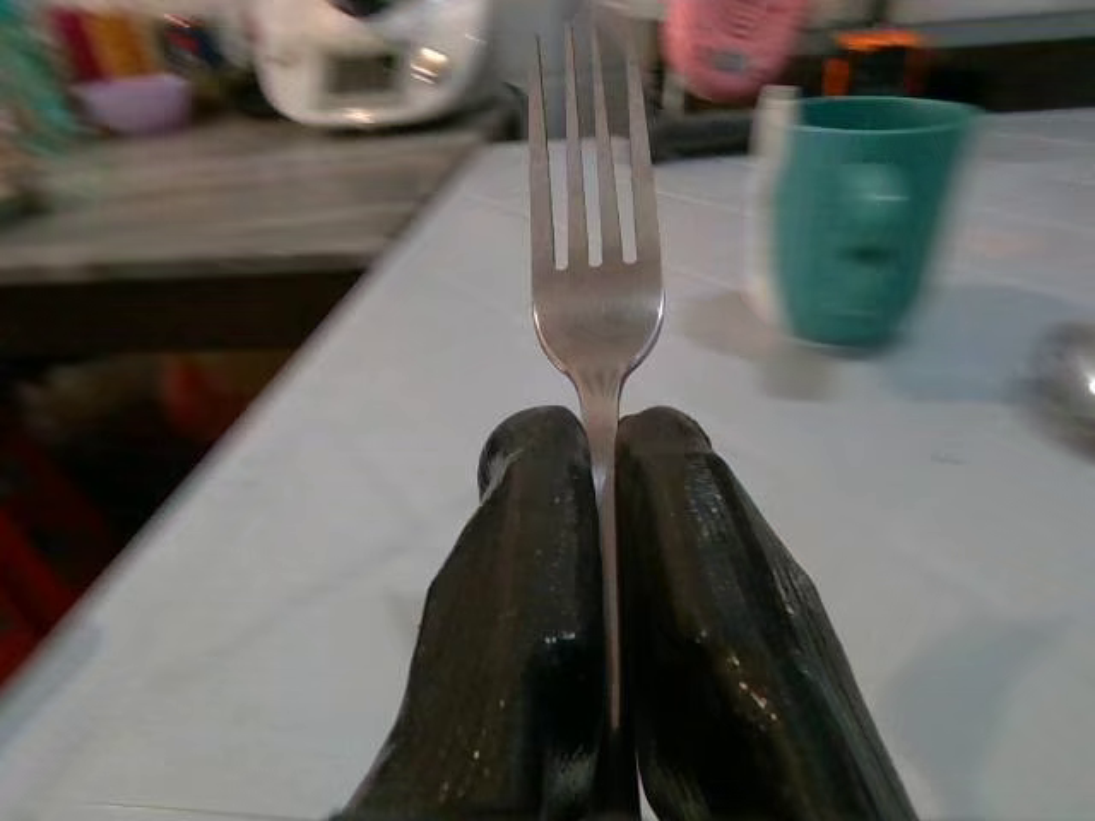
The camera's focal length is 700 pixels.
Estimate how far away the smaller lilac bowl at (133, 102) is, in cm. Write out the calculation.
Real size: about 8.0 cm
Endpoints: (131, 77), (137, 133)
Apparent size = sqrt((137 - 131)^2 + (133 - 77)^2) = 56 px
Depth = focal length * real size / apparent size = 700 * 8.0 / 56 = 100.0 cm
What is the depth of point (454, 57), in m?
0.809
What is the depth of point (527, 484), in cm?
7.5
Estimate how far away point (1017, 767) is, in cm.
16.0
